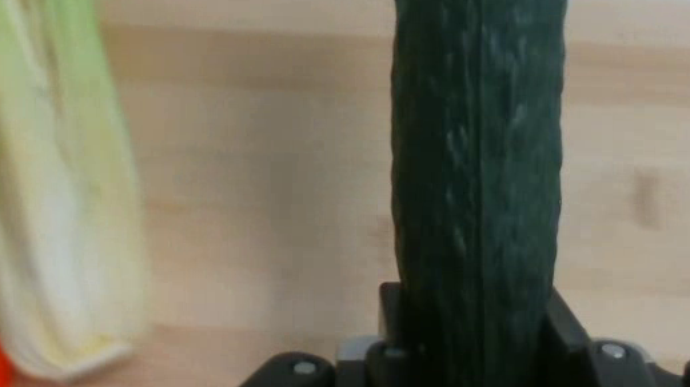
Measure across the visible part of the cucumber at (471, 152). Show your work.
Actual size ≈ 3.0 cm
Opposite edges: (393, 149), (561, 157)
Apparent size = √((561 − 393)² + (157 − 149)²) = 168 px
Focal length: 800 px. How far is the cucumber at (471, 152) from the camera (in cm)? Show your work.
Depth = focal length × actual size ÷ apparent size = 800 × 3.0 ÷ 168 = 14.3 cm
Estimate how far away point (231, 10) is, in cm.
32.3
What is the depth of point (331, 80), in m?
0.316
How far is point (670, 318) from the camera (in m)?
0.295
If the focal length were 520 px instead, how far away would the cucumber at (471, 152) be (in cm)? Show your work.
Depth = focal length × actual size ÷ apparent size = 520 × 3.0 ÷ 168 = 9.3 cm
